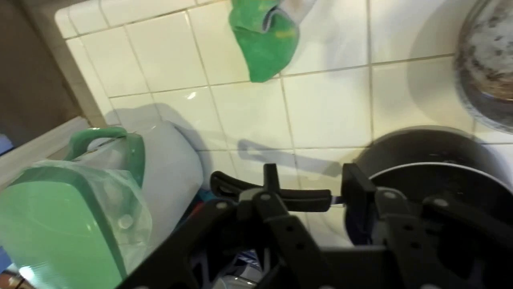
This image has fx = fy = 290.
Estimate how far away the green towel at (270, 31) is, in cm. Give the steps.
Physical size ≈ 7.1 cm
Endpoints: (238, 44), (294, 23)
Apparent size = √((294 − 238)² + (44 − 23)²) = 60 px
Distance = focal length × physical size ÷ apparent size = 290 × 7.1 ÷ 60 = 34.3 cm
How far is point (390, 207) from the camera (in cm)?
11.6
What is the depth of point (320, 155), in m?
0.443
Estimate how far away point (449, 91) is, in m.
0.339
